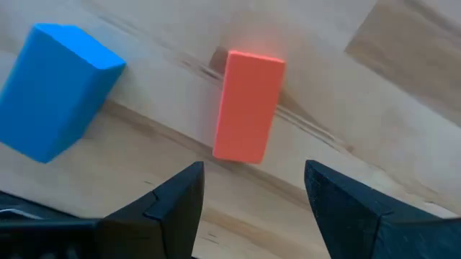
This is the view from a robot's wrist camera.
Q1. Suppose a light puff of air blows the red-orange block at (253,74) slightly toward the camera's left. Do the red-orange block at (253,74) and the blue block at (66,71) end up closer together or further apart?
(1) further apart
(2) closer together
A1. 2

Q2. Rotate this picture by 180°. Which side is the blue block at (66,71) on relative to the red-orange block at (253,74), left or right?
(1) left
(2) right
A2. 2

